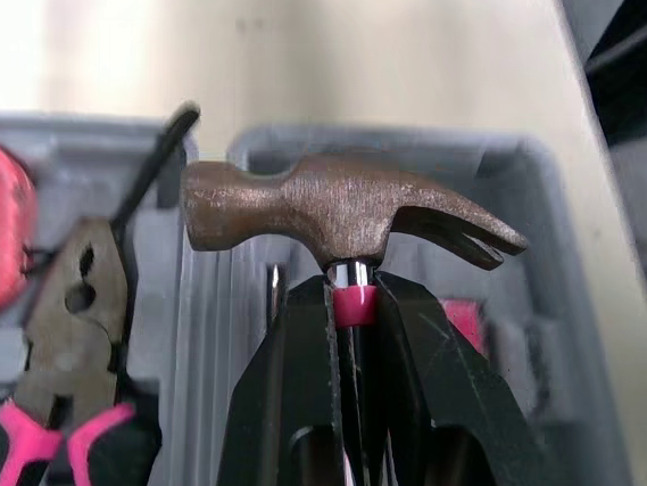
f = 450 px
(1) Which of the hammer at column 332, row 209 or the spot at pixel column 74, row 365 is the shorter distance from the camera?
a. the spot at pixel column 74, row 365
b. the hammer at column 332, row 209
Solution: b
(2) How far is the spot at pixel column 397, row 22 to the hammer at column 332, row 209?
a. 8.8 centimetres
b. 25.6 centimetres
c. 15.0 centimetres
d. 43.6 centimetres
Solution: c
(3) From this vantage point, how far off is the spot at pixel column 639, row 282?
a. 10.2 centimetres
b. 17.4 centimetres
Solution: b
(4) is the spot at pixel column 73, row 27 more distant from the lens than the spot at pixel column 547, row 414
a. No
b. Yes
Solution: b
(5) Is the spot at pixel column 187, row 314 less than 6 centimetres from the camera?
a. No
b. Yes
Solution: a
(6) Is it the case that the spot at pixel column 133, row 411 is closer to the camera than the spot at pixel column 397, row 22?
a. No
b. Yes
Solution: b
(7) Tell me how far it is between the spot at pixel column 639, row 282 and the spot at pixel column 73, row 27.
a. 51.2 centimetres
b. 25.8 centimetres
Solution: b
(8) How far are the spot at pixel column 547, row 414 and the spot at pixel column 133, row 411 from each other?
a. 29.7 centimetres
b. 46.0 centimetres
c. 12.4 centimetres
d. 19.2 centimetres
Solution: c
